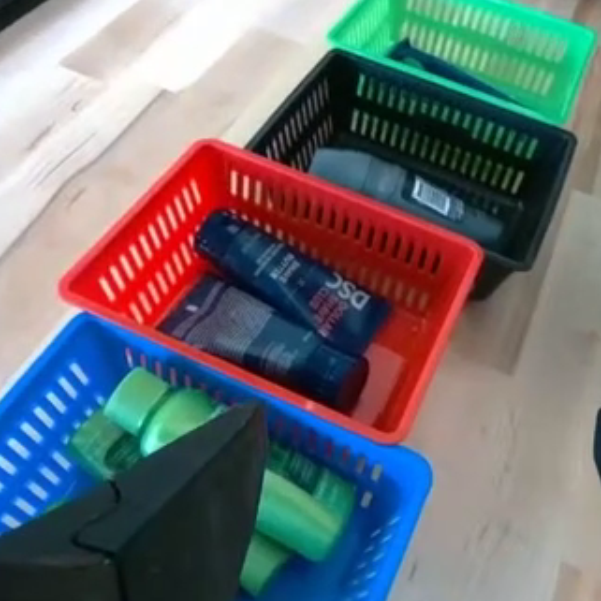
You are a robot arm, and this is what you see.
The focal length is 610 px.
**How far forward along the tool axis does the grey tube at (382,184) sit relative to the gripper's fingertips, in mm?**
Roughly 265 mm.

**The grey tube at (382,184) — how much sideways and how much up or down to line up, in mm?**
Approximately 8 mm left and 12 mm up.

